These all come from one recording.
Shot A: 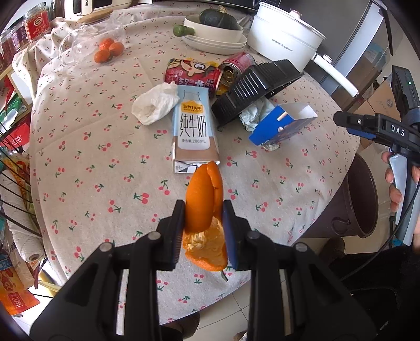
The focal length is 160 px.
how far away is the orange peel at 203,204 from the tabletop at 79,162 Roughly 17.6 centimeters
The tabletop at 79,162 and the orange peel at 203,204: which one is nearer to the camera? The orange peel
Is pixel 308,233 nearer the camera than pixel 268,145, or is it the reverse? Pixel 268,145
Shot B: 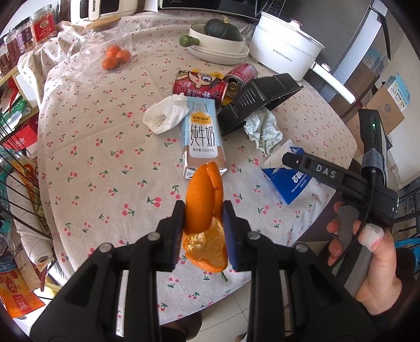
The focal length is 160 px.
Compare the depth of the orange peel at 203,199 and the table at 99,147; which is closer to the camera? The orange peel
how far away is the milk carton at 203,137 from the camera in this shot Roughly 19.7 centimeters
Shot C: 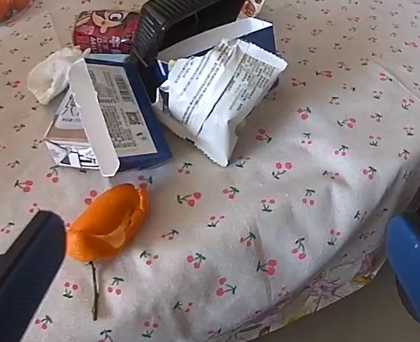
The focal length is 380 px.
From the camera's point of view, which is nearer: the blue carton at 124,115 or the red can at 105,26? The blue carton
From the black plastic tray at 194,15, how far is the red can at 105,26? Roughly 13.8 centimeters
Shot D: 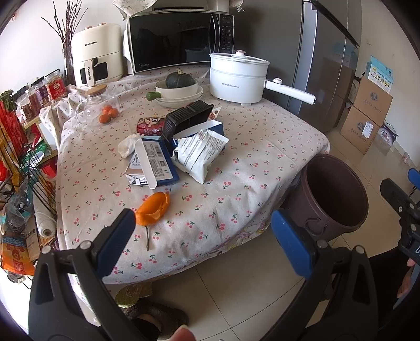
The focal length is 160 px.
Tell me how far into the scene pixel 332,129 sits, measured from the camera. Roughly 104.9 centimeters
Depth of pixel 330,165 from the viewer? Roughly 41.2 centimeters
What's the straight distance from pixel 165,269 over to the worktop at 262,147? Roughly 33.6 centimeters
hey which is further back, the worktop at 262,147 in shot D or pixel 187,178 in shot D The worktop at 262,147 in shot D
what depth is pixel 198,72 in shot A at Roughly 21.2 centimeters
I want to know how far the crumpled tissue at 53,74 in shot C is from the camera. Roughly 33.3 centimeters
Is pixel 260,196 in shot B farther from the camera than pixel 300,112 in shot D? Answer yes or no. No
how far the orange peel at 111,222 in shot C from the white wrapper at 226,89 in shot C Roughly 12.7 centimeters
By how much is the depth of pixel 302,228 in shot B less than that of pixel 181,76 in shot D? 27.5 centimeters
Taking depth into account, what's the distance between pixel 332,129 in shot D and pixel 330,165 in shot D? Roughly 99.8 centimeters
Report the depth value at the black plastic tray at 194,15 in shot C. Roughly 28.3 centimeters
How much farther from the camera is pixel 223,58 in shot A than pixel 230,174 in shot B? 10.2 centimeters
